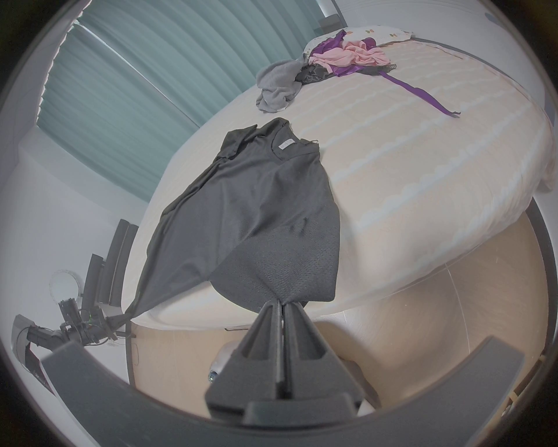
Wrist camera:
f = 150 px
The depth of the spot at (372,240) is fourteen centimetres.
The distance from the camera to the spot at (308,138) is twenty-six centimetres.
In camera coordinates, the spot at (223,191) has a depth of thirty-two centimetres.
The real-world distance between the spot at (239,165) and the spot at (393,155) is approximately thirty centimetres.
The distance of the spot at (230,175) from the spot at (206,102) is about one hundred fifty-four centimetres.
distance from the spot at (223,191) to the spot at (308,138) is roughly twenty-one centimetres
